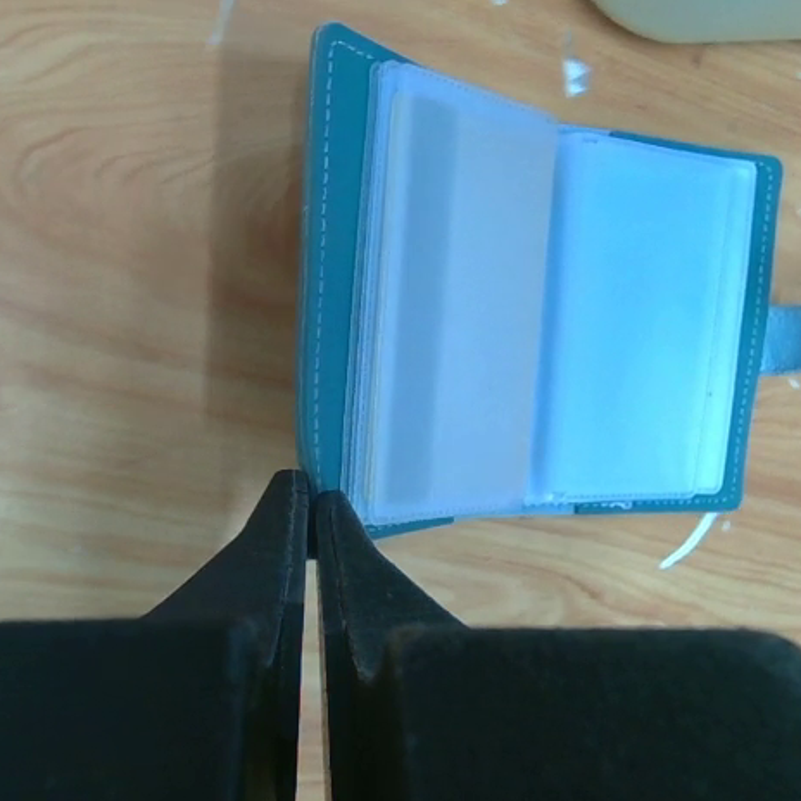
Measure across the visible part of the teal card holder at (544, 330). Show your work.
Actual size ≈ 9.4 cm
Edge pixels: (508, 515), (624, 134)
Size in pixels = √((624 − 508)² + (515 − 134)²) = 398 px
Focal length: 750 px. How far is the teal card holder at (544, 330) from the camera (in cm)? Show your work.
Distance = focal length × actual size / size in pixels = 750 × 9.4 / 398 = 17.7 cm
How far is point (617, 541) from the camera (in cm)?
21.6
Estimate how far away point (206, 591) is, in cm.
9.1
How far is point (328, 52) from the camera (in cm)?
14.0
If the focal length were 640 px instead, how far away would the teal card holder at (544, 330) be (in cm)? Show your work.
Distance = focal length × actual size / size in pixels = 640 × 9.4 / 398 = 15.1 cm
